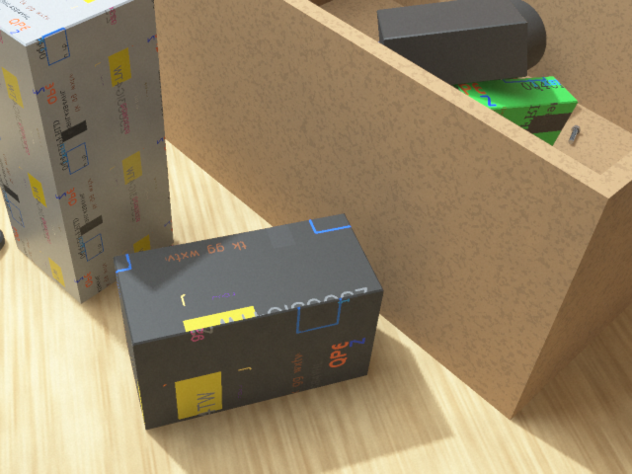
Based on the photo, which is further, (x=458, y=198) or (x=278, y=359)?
(x=278, y=359)

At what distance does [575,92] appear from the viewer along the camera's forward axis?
0.668 meters

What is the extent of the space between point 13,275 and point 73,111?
148mm

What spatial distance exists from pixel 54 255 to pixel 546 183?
0.286 m

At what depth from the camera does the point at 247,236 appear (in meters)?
0.433

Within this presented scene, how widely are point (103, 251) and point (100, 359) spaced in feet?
0.211

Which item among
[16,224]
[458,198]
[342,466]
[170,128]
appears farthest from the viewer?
[170,128]

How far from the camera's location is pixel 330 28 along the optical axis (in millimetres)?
411

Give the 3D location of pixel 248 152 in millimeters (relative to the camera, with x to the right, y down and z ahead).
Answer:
(-44, -55, 527)

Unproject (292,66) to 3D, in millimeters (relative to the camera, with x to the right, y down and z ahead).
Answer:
(-13, -95, 449)

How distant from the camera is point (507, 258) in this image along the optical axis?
0.394m

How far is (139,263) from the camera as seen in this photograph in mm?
415

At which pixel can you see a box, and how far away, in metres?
(247,317), 0.395 metres

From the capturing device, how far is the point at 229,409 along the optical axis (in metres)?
0.445

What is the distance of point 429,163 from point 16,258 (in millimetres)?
275

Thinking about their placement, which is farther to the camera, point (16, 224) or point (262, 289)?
point (16, 224)

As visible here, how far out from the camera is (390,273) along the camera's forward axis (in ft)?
1.549

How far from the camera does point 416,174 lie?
0.414 meters
